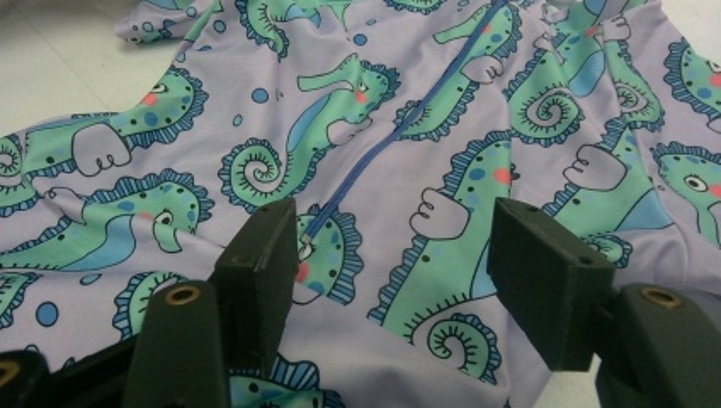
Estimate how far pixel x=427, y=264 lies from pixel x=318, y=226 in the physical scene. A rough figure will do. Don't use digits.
Two inches.
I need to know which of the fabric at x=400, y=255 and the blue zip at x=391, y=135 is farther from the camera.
The blue zip.
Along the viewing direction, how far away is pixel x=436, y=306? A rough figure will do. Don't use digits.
Five inches.
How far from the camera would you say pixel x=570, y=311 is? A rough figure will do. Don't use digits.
Three inches.
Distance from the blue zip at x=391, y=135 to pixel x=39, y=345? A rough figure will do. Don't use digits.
Six inches.
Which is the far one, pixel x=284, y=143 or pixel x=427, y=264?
Pixel x=284, y=143.
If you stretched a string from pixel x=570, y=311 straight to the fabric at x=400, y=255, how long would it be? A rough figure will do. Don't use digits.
Three inches.
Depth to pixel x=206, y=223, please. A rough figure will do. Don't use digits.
Six inches.
